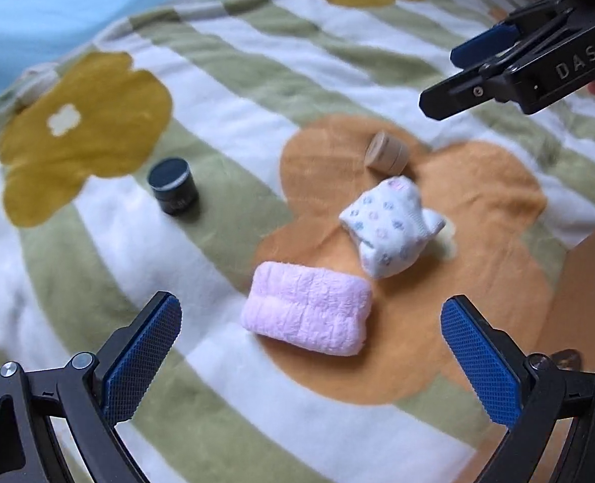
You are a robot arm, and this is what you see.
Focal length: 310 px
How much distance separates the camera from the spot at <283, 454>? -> The spot at <283, 454> appears at a camera distance of 6.4 in.
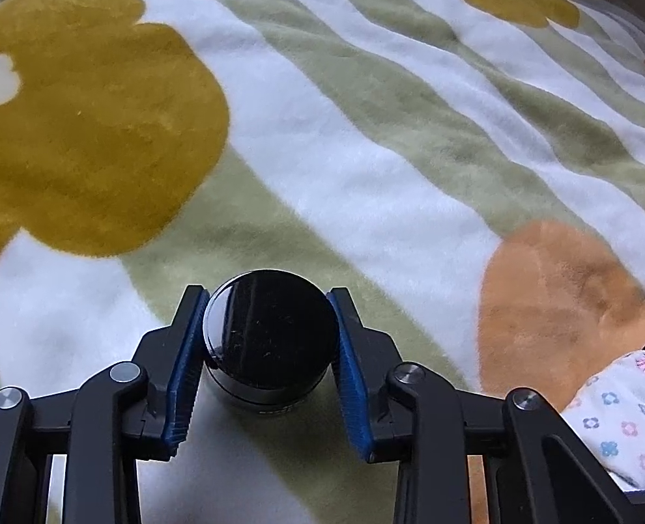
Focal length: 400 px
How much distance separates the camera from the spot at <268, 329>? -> The spot at <268, 329> appears at a camera distance of 4.0 in.
